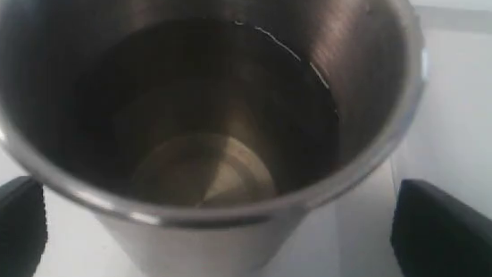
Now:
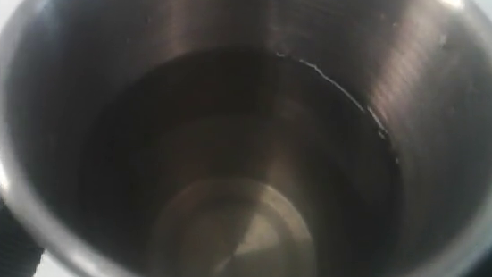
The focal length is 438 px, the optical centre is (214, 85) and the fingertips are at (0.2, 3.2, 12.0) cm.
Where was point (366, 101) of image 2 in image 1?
[311, 60]
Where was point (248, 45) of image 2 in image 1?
[208, 15]
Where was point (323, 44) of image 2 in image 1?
[273, 12]
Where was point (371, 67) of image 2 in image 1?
[314, 31]
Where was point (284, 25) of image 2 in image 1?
out of view
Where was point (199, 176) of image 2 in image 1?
[172, 135]
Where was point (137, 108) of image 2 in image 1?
[110, 75]
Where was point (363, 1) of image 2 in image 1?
out of view
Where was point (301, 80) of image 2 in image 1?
[254, 45]
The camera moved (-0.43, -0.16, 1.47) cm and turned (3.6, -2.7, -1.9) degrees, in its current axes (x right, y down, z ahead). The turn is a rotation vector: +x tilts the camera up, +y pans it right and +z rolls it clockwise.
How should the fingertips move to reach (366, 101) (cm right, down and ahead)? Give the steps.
Same point in image 1: (311, 60)
Lens distortion: small
Without the rotation = (311, 60) rotated by (-3.6, 2.7, 1.9) degrees = (333, 91)
Shift in x = 333 - 366 = -33 px
Pixels from centre = 333 - 214 = 119 px
Depth = (focal length * move right - pixels from centre * move ahead) / shift = (438 * (-0.43) - 119 * 1.47) / (-33) = (-188.34 - 174.93) / (-33) = -363.27 / (-33) = 11.0 cm
Right of the camera = (x - centre x) * depth / focal length = (366 - 214) * 11.0 / 438 = 3.8 cm
Down from the camera = (y - centre y) * depth / focal length = (101 - 85) * 11.0 / 438 = 0.4 cm
From the fingertips = (right, down, depth) - fingertips = (3.8, 0.4, 11.0) - (0.2, 3.2, 12.0) = (3.6, -2.8, -1.0) cm
Between the fingers? no
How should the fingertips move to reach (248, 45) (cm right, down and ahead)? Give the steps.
Same point in image 1: (208, 15)
Lens distortion: small
Without the rotation = (208, 15) rotated by (-3.6, 2.7, 1.9) degrees = (230, 43)
Shift in x = 230 - 248 = -18 px
Pixels from centre = 230 - 214 = 16 px
Depth = (focal length * move right - pixels from centre * move ahead) / shift = (438 * (-0.43) - 16 * 1.47) / (-18) = (-188.34 - 23.52) / (-18) = -211.86 / (-18) = 11.8 cm
Right of the camera = (x - centre x) * depth / focal length = (248 - 214) * 11.8 / 438 = 0.9 cm
Down from the camera = (y - centre y) * depth / focal length = (45 - 85) * 11.8 / 438 = -1.1 cm
From the fingertips = (right, down, depth) - fingertips = (0.9, -1.1, 11.8) - (0.2, 3.2, 12.0) = (0.7, -4.3, -0.2) cm
Between the fingers? no
